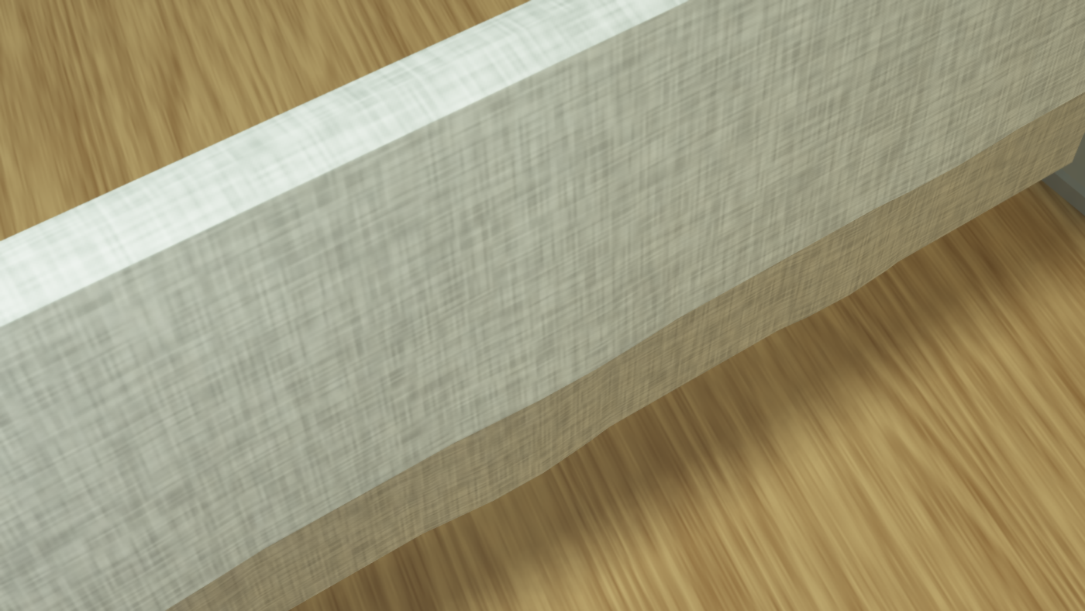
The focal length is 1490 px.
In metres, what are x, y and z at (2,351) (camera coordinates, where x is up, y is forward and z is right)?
(-0.008, 0.246, -0.089)

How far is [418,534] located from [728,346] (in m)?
0.11

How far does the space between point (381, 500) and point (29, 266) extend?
164 mm

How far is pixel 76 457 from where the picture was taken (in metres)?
0.27

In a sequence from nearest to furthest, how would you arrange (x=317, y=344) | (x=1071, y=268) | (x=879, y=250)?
(x=317, y=344) → (x=879, y=250) → (x=1071, y=268)

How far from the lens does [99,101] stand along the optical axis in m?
0.64

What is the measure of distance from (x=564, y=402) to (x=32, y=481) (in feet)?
0.57

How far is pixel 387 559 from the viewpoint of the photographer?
1.637 ft

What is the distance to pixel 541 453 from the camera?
42.3 centimetres

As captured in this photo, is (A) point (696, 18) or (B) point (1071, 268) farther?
(B) point (1071, 268)

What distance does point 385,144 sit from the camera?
266 millimetres

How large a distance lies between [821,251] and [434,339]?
6.55 inches

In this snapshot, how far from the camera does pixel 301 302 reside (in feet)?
0.92

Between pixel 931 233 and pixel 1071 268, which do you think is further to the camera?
pixel 1071 268

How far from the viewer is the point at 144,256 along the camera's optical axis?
9.87 inches

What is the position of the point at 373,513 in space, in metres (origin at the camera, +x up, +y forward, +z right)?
(-0.055, 0.397, -0.045)

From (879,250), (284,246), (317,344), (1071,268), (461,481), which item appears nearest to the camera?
(284,246)

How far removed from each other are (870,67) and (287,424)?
0.15 meters

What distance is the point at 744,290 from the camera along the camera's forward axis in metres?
0.43

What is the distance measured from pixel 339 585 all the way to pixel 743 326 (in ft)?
0.53

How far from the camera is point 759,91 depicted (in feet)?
1.06

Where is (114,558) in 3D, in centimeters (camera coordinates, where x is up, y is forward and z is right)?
(-5.0, 29.7, -8.5)
